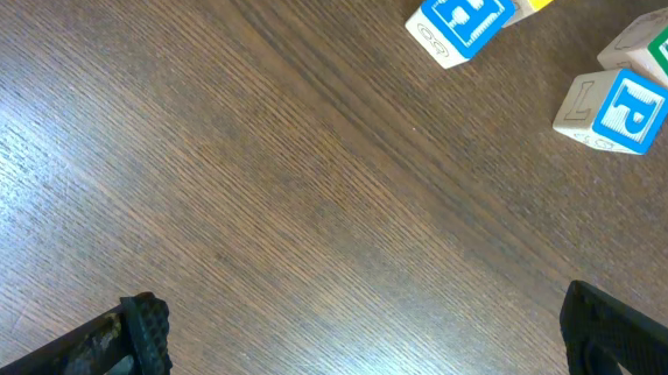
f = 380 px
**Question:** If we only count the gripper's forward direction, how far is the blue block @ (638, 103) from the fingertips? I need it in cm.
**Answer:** 9.4cm

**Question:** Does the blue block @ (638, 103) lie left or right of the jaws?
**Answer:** right

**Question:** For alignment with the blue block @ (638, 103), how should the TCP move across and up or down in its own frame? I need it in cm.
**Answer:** right 12.7cm; up 2.9cm

